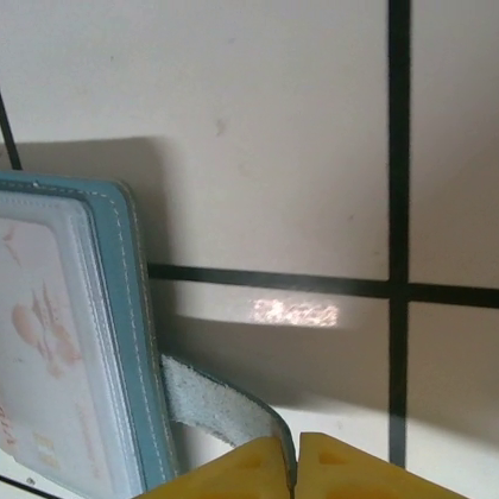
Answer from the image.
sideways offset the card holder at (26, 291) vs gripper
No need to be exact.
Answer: Left: 68 millimeters.
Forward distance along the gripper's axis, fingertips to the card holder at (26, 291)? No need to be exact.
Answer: About 39 millimeters.
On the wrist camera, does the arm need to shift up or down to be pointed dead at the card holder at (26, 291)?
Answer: Up.
